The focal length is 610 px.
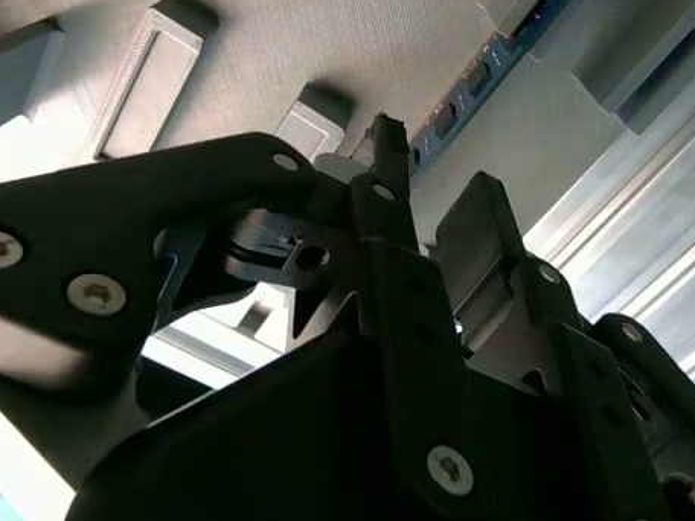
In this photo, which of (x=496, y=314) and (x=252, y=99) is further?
(x=252, y=99)

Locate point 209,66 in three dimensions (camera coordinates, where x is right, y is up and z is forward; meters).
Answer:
(-0.041, 0.059, 0.181)

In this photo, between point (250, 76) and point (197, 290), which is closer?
point (197, 290)

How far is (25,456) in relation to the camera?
68 millimetres

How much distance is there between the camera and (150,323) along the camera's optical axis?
0.074m

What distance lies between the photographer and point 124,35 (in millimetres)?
178

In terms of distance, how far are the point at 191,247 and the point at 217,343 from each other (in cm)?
16.1

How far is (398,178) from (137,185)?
0.055m

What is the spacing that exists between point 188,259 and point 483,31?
0.114m

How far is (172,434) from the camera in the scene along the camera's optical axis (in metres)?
0.066

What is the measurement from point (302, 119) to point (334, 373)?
0.111 m

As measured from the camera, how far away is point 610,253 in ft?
0.694

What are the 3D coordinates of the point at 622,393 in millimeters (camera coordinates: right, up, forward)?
(44, -21, 94)

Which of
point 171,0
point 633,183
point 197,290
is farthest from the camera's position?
point 633,183

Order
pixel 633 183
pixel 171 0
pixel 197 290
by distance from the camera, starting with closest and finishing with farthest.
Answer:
pixel 197 290
pixel 171 0
pixel 633 183

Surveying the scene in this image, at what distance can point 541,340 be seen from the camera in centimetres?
10.5

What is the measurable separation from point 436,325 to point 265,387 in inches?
1.06

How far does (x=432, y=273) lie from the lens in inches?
3.89

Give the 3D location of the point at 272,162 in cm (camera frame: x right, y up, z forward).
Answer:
(-1.4, 1.8, 11.3)

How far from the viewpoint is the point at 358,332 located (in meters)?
0.090

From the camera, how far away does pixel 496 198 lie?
145 mm
